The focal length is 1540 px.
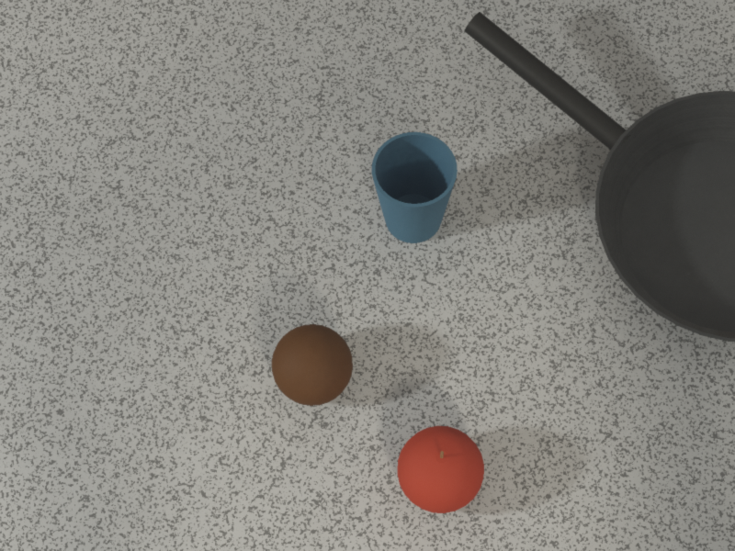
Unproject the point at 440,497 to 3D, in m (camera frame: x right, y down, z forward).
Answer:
(0.057, 0.172, 1.198)

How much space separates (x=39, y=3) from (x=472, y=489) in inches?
24.95

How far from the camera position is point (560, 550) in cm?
123.0

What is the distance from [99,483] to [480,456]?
12.29 inches

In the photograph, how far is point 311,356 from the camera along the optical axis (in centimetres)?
123.3

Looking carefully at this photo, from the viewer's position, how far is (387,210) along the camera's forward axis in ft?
4.260

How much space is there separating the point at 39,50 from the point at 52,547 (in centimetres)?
47.7

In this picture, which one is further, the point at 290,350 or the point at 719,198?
the point at 719,198

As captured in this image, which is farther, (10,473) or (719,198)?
(719,198)

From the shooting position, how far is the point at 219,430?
4.192 ft

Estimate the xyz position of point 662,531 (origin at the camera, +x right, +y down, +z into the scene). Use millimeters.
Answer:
(236, 205, 1235)

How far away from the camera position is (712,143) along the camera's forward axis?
1.380 meters

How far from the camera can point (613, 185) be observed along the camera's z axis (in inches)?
52.69

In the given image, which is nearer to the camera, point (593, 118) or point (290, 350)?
point (290, 350)

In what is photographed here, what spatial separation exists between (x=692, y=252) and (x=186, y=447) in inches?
18.26

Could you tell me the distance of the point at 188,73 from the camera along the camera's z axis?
1426 mm

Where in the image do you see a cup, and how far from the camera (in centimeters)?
(413, 182), 134.9 centimeters

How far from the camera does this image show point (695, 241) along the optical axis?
1.340 meters
